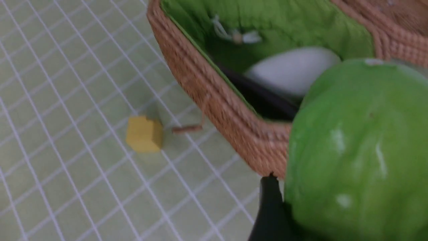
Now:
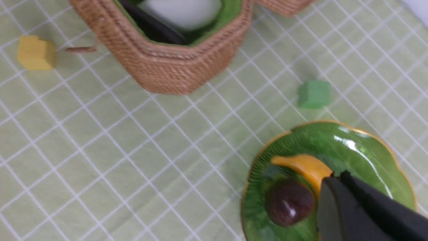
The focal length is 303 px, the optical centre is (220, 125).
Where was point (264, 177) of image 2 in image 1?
out of view
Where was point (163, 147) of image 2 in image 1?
out of view
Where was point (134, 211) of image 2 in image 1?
out of view
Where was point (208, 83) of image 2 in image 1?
hidden
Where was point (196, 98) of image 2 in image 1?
hidden
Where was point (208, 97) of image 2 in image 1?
hidden
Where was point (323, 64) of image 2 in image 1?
out of view
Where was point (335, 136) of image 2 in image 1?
out of view
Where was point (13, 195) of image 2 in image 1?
out of view
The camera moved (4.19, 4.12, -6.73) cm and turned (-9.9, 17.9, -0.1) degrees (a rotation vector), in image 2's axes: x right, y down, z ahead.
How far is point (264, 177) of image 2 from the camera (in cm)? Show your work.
In image 1: out of view, so can't triangulate
Depth ≈ 41.7 cm
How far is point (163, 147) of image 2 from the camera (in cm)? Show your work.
In image 1: out of view, so can't triangulate
Depth ≈ 42.4 cm
